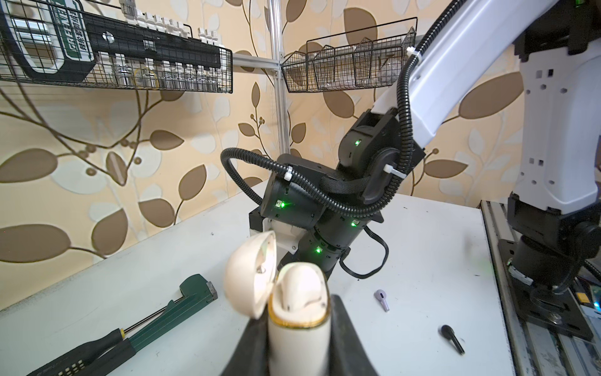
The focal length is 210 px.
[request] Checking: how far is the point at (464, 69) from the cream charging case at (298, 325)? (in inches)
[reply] Just about 10.0 in.
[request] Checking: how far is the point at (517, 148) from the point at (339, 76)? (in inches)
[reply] Just about 20.2 in.
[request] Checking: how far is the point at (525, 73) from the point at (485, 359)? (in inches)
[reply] Just about 13.3 in.
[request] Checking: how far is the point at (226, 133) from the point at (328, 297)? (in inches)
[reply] Just about 28.0 in.
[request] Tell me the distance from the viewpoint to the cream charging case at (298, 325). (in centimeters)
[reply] Approximately 6.3 cm.
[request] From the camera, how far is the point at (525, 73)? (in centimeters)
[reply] Looks like 26.9 cm.
